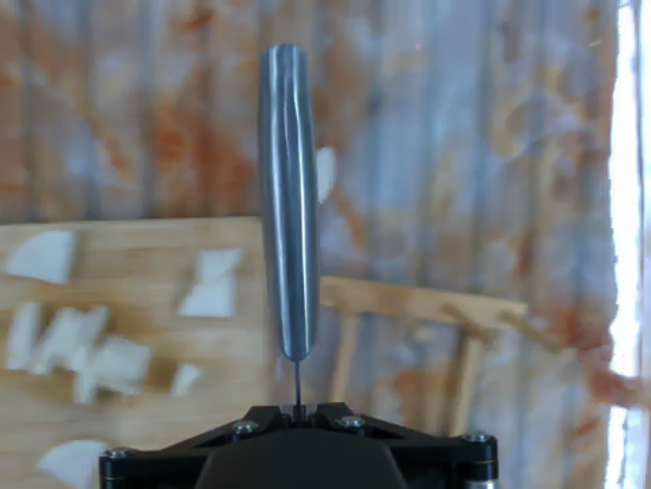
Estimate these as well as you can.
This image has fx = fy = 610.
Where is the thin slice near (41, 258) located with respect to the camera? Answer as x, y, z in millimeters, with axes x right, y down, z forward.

-176, 4, 413

